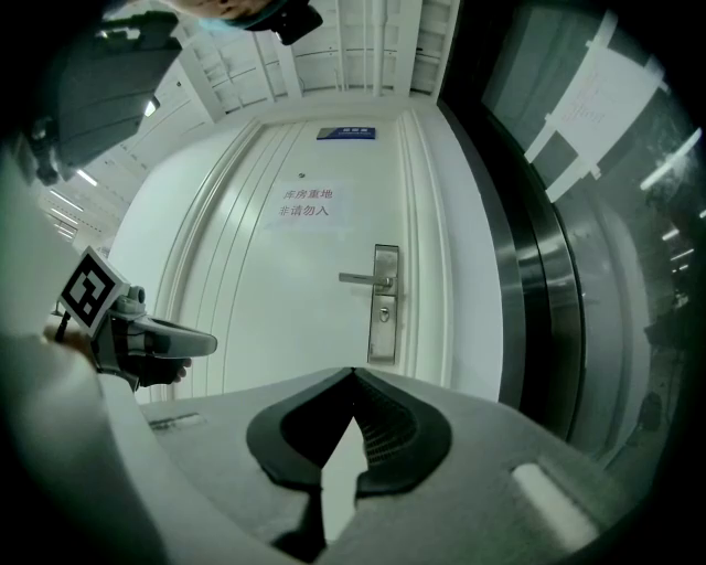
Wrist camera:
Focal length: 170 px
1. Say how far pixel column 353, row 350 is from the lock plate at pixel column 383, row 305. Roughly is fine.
14 cm
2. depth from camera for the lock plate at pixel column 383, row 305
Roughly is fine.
43 cm
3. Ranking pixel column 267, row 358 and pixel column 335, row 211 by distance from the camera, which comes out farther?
pixel column 335, row 211
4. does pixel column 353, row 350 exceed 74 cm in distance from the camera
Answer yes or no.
no
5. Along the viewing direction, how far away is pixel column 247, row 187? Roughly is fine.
59 cm
